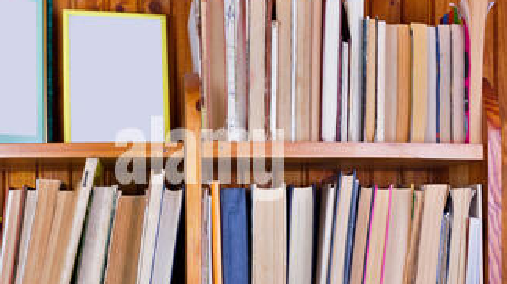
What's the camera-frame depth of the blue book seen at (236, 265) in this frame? Depth: 139 cm.
